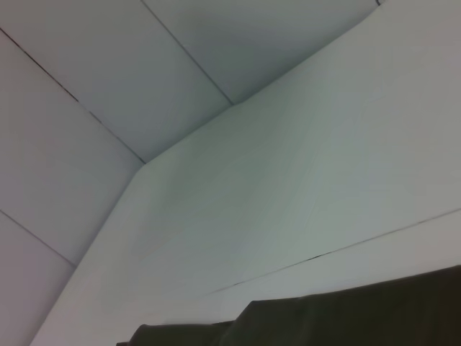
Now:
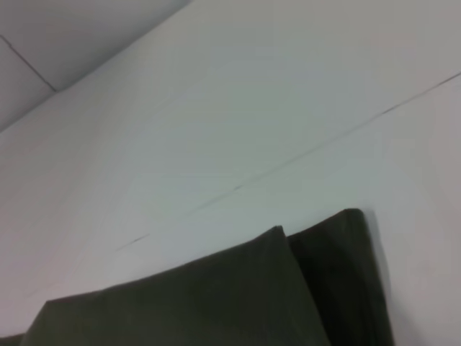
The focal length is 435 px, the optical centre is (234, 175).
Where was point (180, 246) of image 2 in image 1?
[361, 271]
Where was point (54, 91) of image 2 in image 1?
[231, 104]
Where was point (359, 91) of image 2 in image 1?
out of view
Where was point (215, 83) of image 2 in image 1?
[393, 108]
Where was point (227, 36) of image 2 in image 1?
[405, 56]
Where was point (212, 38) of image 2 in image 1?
[388, 57]
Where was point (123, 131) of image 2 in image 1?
[298, 149]
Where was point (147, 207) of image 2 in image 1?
[325, 228]
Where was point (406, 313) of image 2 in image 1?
out of view
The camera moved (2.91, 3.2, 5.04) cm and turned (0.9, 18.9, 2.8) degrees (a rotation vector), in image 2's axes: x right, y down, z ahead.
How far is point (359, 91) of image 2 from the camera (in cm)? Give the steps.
Same point in image 1: out of view, so can't triangulate
Estimated depth ≈ 37.2 cm
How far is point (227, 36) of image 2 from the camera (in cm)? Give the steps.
Same point in image 1: (405, 56)
Lens distortion: small
With the camera's turn undone = (405, 56) rotated by (-0.9, -18.9, -2.8) degrees = (248, 67)
Shift in y = 67 - 36 = 31 px
Pixels from centre = 67 - 175 = -108 px
Depth = (focal length · move down - pixels from centre · move ahead) / shift = (435 · 3.2 - (-108) · 5.04) / 31 = (1392 - (-544.32)) / 31 = 1936.32 / 31 = 62.5 cm
